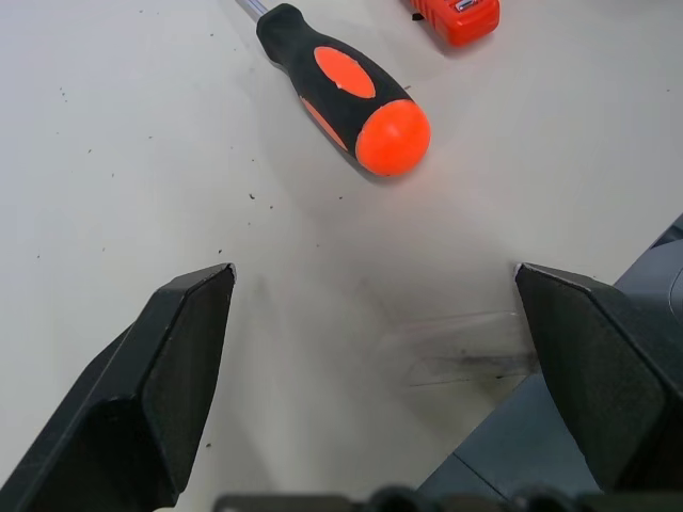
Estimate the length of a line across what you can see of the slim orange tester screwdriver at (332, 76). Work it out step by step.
Physical size ≈ 2.2 cm
Opposite edges: (304, 105), (358, 51)
Size in the image = √((358 − 304)² + (105 − 51)²) = 76 px
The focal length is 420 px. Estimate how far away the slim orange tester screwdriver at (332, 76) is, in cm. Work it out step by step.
Distance = focal length × physical size ÷ size in the image = 420 × 2.2 ÷ 76 = 12.2 cm
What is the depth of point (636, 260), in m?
0.105
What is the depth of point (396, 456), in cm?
9.9
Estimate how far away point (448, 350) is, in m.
0.105
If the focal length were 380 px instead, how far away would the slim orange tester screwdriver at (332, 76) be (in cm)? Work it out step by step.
Distance = focal length × physical size ÷ size in the image = 380 × 2.2 ÷ 76 = 11.0 cm
